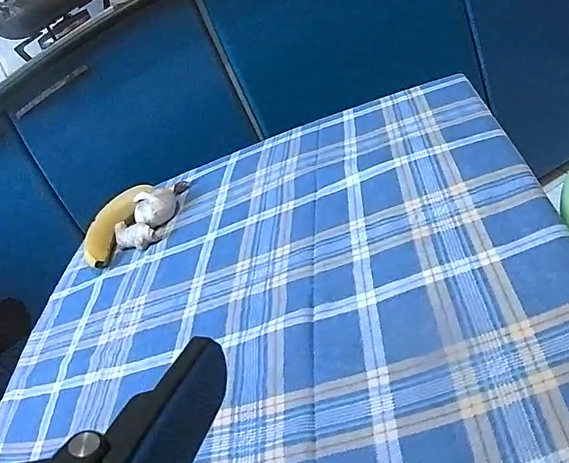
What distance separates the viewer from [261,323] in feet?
1.145

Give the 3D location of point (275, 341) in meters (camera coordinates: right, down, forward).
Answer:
(-0.008, 0.075, 0.326)

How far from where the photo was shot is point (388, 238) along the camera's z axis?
35.7 cm

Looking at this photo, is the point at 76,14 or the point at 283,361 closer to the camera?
the point at 283,361

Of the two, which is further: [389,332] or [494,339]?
[389,332]

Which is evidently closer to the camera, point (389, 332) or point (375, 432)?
point (375, 432)

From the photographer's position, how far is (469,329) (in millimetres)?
260

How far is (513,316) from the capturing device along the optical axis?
0.251m

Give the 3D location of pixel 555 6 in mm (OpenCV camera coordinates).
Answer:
(576, -507, 852)

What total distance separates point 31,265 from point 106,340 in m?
0.533

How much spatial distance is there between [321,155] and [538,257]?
0.281 m

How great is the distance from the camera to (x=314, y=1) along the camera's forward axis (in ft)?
2.476

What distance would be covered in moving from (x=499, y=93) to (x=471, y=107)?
564mm

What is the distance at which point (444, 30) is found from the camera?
83.2cm

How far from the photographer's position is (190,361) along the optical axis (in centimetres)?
10.7

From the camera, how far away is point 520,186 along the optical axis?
331 millimetres

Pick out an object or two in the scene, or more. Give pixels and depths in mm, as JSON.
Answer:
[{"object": "garlic bulb", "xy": [154, 206], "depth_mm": 545}, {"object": "blue plaid tablecloth", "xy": [349, 304], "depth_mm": 323}, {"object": "yellow banana", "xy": [111, 222], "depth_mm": 582}]

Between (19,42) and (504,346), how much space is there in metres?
1.112
